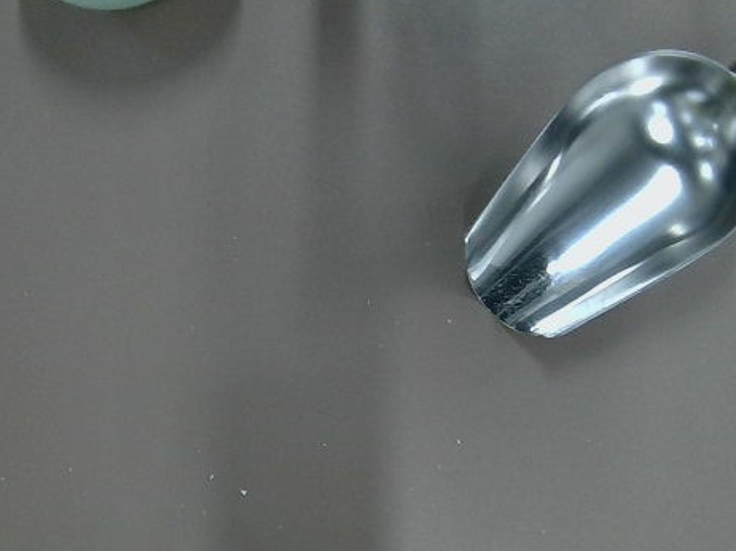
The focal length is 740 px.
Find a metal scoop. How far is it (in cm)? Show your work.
Position in the image: (650, 164)
Edge pixels: (616, 65), (725, 236)
Size in pixels = sqrt((725 - 616)**2 + (236 - 65)**2) = 203 px
Actual size ~ 9.5 cm
Distance = focal length * actual size / size in pixels = 740 * 9.5 / 203 = 34.6 cm
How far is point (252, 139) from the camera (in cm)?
40.6
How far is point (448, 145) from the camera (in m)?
0.391
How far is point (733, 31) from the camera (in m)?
0.374
